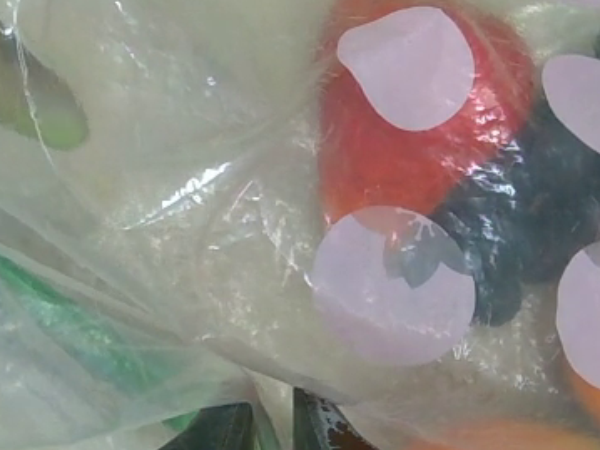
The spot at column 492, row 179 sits 17.9cm from the camera.
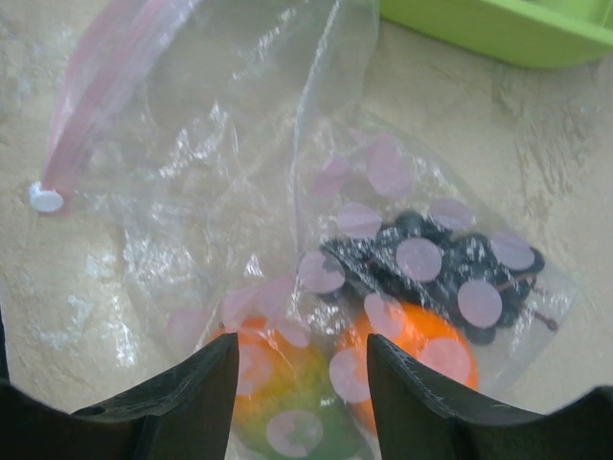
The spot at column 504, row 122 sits 30.4cm from the camera.
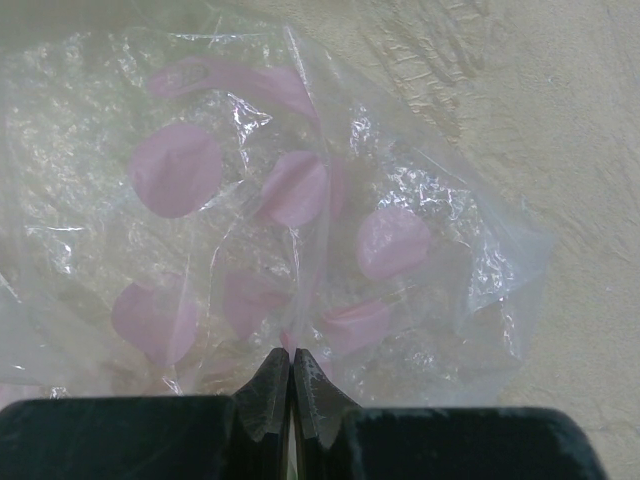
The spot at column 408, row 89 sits 19.3cm from the camera.
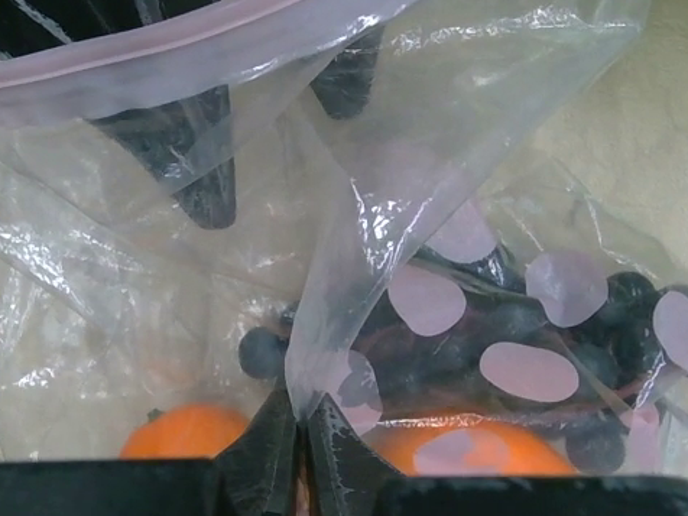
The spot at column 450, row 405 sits 18.8cm from the camera.
